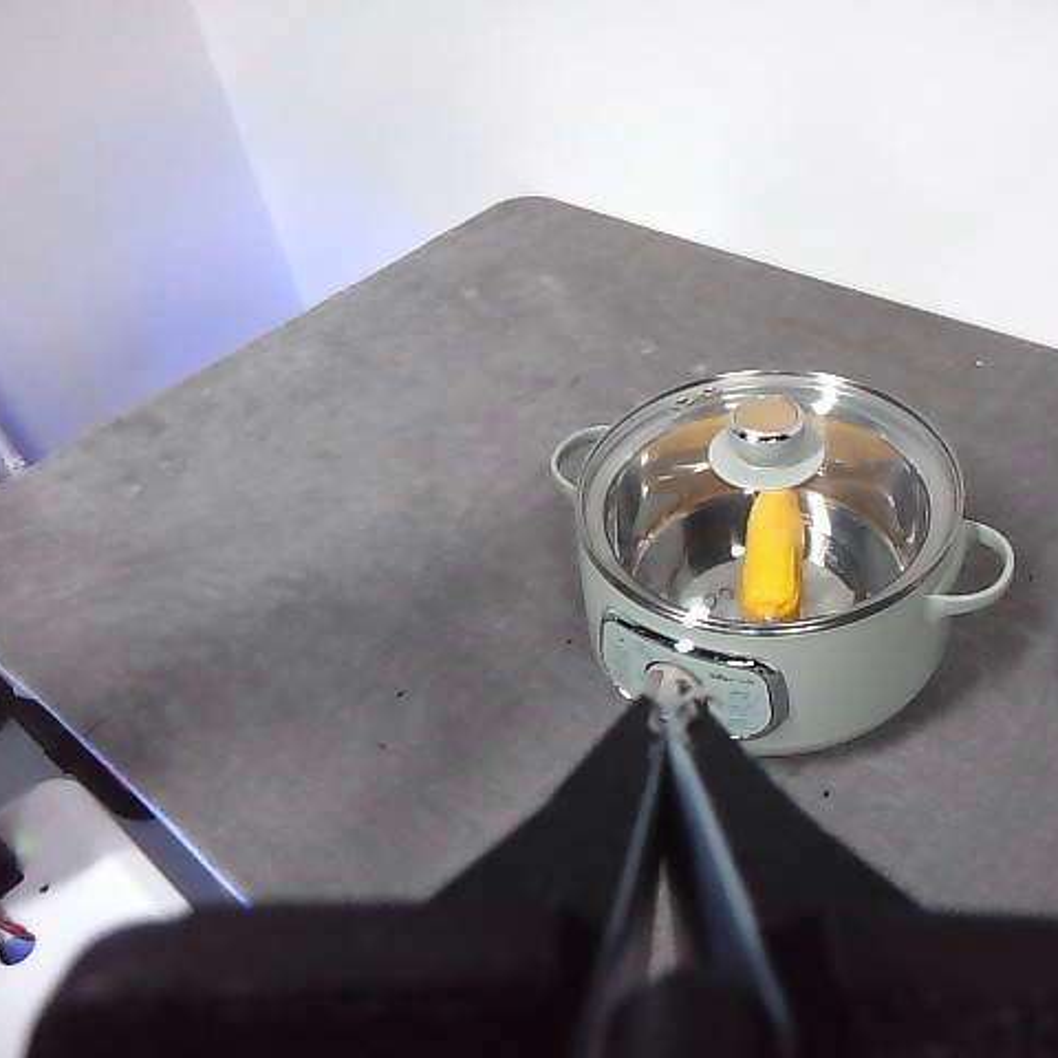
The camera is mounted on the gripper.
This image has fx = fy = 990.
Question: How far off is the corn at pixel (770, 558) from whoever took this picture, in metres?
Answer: about 0.629 m

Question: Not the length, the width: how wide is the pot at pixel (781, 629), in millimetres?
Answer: about 244 mm

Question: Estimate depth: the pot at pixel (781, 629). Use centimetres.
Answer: about 53.8 cm

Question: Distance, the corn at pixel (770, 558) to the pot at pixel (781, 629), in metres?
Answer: about 0.098 m

